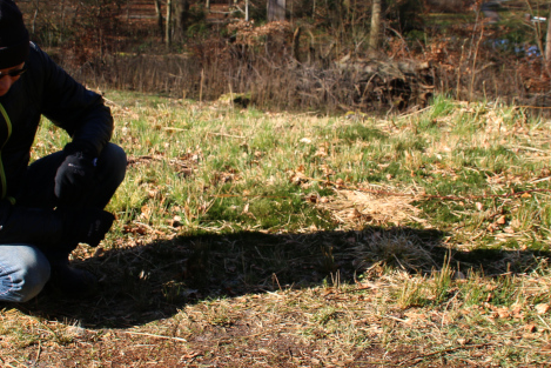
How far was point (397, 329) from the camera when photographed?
3228mm

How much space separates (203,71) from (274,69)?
199cm

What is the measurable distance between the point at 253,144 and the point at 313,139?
0.60m

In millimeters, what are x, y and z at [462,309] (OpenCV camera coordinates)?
(914, 616, 3416)

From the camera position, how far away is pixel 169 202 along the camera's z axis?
4510 millimetres

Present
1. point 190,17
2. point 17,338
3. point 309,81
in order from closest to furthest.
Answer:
point 17,338, point 309,81, point 190,17

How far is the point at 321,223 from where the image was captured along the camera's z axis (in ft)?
14.3

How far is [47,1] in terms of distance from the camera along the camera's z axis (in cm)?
2289

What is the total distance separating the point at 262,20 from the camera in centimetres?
2665

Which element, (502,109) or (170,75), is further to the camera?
(170,75)

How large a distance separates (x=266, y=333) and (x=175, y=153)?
2.79 m

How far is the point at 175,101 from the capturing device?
1093 centimetres

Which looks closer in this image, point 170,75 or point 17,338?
point 17,338

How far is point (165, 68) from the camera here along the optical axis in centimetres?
1632

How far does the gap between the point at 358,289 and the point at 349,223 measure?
841 mm

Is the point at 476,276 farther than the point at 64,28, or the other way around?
the point at 64,28

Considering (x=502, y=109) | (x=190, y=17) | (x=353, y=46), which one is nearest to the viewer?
(x=502, y=109)

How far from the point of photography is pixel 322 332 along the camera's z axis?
10.4 feet

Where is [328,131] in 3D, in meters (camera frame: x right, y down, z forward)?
(0.50, -0.50, 6.53)

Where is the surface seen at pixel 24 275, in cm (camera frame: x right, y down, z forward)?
(-109, 40, 294)

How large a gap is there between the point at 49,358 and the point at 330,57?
1137 cm

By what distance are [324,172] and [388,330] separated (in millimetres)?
2179

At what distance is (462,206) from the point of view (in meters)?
4.64
